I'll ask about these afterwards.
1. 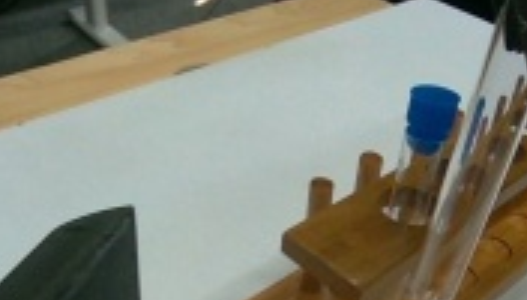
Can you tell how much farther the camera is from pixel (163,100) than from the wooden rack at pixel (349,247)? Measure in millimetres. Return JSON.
{"answer_mm": 238}
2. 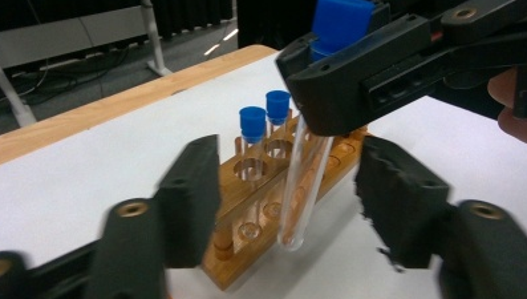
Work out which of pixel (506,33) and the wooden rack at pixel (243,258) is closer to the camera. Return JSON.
{"answer": "pixel (506,33)"}
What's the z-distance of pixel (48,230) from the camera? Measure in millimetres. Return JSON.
{"answer_mm": 252}
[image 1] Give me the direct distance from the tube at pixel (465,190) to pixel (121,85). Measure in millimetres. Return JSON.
{"answer_mm": 382}
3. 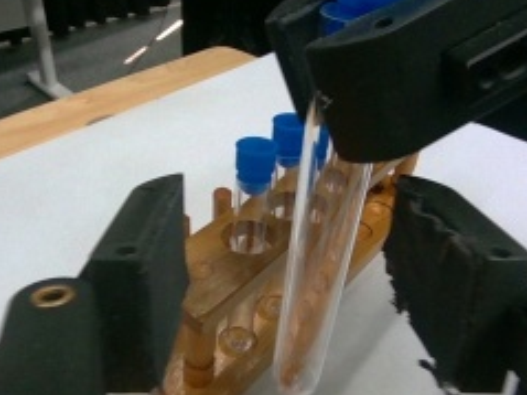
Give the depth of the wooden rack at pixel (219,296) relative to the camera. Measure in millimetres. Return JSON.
{"answer_mm": 176}
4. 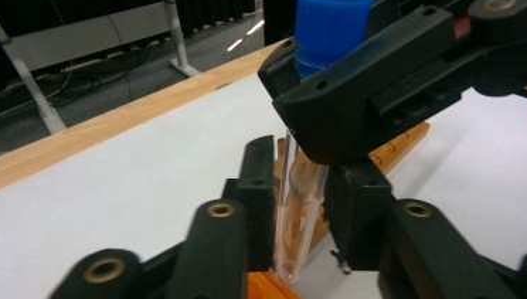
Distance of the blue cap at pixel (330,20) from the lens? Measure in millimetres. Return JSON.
{"answer_mm": 65}
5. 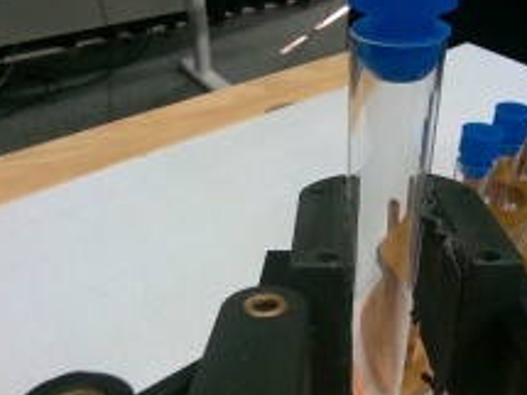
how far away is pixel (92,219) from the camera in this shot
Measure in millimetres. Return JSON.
{"answer_mm": 366}
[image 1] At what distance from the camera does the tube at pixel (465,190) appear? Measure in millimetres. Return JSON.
{"answer_mm": 160}
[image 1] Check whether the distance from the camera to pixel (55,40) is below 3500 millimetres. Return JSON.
{"answer": true}
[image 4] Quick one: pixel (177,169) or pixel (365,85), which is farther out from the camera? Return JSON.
{"answer": "pixel (177,169)"}
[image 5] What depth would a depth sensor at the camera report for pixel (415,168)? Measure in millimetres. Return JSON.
{"answer_mm": 72}
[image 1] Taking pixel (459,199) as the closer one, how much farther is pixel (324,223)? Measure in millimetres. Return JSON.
{"answer_mm": 56}
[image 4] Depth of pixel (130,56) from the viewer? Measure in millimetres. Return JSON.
{"answer_mm": 2118}
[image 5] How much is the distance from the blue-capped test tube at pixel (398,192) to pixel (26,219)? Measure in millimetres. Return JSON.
{"answer_mm": 342}
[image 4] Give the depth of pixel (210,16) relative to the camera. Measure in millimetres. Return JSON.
{"answer_mm": 2422}
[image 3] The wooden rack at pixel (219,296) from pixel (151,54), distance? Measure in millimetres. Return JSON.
{"answer_mm": 2194}
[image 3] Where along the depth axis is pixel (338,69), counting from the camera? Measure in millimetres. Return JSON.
{"answer_mm": 74}
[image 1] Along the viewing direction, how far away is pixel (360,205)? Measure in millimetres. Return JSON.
{"answer_mm": 227}
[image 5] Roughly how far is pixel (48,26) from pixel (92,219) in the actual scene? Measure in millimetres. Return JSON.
{"answer_mm": 1485}
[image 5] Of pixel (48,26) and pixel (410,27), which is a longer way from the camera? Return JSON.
{"answer": "pixel (48,26)"}
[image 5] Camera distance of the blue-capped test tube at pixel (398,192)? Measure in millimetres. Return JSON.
{"answer_mm": 73}
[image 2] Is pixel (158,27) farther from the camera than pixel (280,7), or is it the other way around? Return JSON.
{"answer": "pixel (158,27)"}
